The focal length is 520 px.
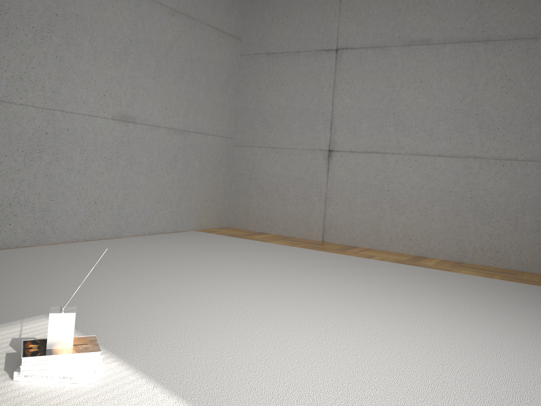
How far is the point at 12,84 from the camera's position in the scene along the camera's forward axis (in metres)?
4.13

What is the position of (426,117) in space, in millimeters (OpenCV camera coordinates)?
(1697, -935, 5588)

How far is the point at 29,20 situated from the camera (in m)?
4.19

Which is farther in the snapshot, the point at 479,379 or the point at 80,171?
the point at 80,171

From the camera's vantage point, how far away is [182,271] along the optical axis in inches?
154

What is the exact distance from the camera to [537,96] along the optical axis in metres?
5.03

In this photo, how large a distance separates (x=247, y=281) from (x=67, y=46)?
8.74ft

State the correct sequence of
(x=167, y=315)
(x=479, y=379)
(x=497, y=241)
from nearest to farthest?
(x=479, y=379), (x=167, y=315), (x=497, y=241)

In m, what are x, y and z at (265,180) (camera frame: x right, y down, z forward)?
(-0.06, -0.28, 6.64)

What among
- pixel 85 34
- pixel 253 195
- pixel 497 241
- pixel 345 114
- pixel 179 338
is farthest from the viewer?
pixel 253 195

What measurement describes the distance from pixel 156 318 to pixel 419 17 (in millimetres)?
4504

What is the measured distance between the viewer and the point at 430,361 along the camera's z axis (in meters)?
2.40

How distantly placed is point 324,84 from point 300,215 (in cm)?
162

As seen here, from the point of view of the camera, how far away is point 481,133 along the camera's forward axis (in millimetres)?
5311

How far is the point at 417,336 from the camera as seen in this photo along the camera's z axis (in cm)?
276

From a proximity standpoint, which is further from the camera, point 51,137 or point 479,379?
point 51,137

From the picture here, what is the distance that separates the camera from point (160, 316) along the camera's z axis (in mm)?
2761

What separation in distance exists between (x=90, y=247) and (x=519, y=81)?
14.5ft

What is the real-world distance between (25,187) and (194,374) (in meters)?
3.01

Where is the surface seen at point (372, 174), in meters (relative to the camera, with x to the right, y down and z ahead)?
(1.17, -0.33, 5.91)

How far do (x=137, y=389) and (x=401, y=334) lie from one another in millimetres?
1461

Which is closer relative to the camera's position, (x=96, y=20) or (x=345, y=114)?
(x=96, y=20)

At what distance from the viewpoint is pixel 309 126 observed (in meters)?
6.31
